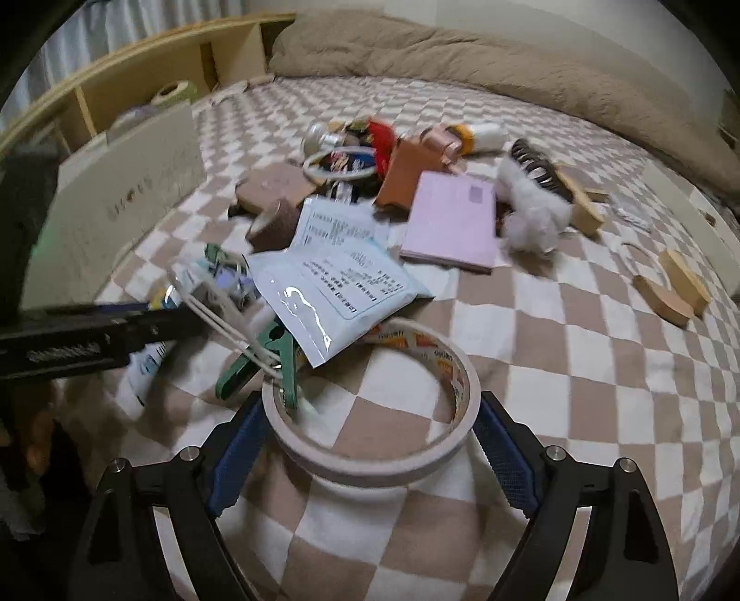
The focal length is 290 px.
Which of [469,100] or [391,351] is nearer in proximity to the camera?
[391,351]

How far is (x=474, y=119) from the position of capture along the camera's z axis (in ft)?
1.322

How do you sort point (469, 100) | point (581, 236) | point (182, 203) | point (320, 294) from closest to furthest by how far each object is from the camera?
1. point (320, 294)
2. point (581, 236)
3. point (182, 203)
4. point (469, 100)

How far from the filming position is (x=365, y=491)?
0.343 ft

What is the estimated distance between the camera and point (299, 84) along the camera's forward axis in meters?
0.618

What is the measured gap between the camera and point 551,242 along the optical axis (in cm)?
16.2

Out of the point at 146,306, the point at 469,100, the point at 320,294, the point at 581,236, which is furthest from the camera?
the point at 469,100

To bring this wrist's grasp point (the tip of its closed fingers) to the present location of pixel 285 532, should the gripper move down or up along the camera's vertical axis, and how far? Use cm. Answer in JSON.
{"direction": "down", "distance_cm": 5.5}

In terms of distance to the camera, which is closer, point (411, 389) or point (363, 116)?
point (411, 389)

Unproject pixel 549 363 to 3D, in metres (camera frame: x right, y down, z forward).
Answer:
(0.101, 0.026, 0.140)

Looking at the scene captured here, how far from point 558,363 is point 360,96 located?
0.654 meters

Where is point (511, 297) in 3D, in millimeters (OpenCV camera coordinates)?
(89, -13, 168)

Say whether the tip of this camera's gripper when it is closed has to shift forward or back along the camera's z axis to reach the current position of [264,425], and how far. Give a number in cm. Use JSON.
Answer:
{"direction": "back", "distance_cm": 3.0}

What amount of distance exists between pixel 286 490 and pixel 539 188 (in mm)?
249

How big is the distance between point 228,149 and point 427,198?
365mm

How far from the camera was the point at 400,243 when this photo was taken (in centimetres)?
20.3

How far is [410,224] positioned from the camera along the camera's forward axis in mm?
200

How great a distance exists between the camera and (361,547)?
89mm

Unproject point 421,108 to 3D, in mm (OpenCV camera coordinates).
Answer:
(93, -401, 433)

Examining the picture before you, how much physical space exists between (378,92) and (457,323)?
0.651 m

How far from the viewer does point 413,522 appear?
0.314 ft

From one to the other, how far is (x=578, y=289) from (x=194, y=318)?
0.255m

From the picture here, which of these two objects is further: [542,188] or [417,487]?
[542,188]

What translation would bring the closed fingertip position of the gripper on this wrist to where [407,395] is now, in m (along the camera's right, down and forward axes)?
(0.016, 0.002, 0.007)

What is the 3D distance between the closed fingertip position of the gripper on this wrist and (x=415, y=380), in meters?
0.024

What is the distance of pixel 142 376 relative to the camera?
0.447ft

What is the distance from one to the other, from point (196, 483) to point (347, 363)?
0.100 meters
